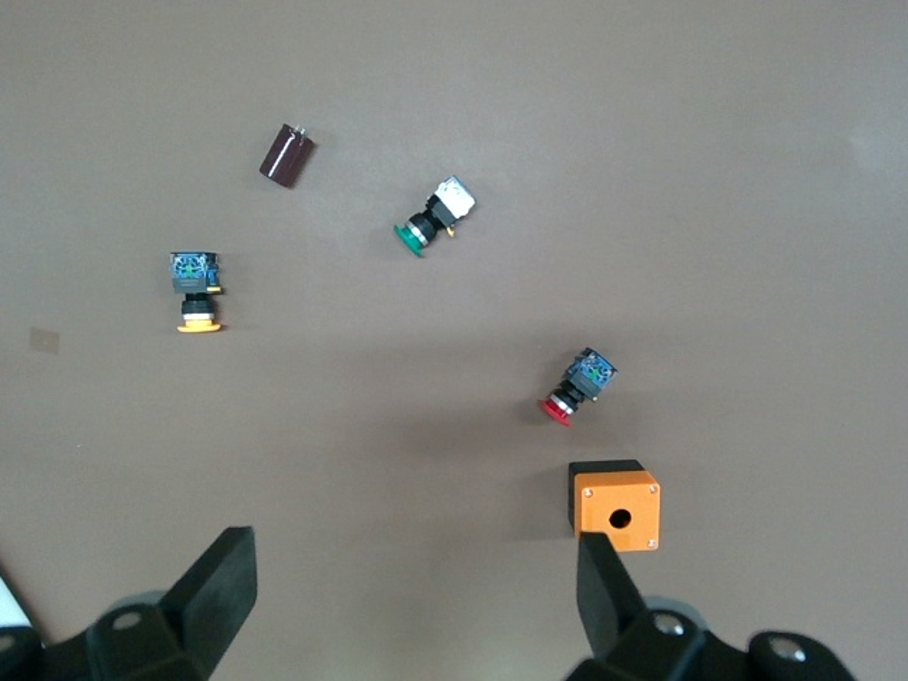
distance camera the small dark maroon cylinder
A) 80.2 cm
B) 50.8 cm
B)
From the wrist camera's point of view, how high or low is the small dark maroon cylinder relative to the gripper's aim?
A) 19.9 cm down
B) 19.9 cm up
B)
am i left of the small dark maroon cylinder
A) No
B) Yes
A)
